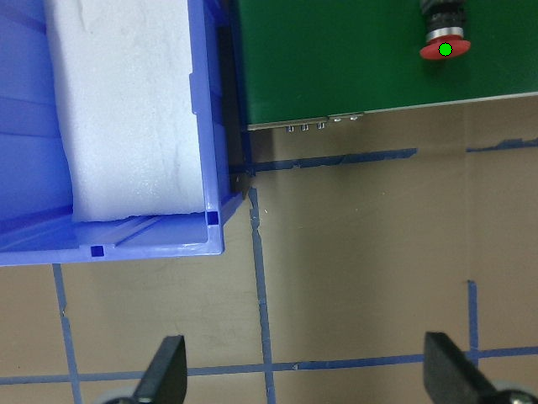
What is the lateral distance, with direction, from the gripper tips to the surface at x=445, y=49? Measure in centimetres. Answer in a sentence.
The left-right offset of the surface at x=445, y=49 with respect to the end effector is 13.4 cm right.
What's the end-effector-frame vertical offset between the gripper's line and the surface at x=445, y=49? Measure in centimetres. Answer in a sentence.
In the eye-in-hand camera, the up/down gap between the gripper's aim and the surface at x=445, y=49 is 16.8 cm up.
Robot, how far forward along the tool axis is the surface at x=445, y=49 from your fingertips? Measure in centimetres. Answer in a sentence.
The axial distance from the jaws to the surface at x=445, y=49 is 19.0 cm.
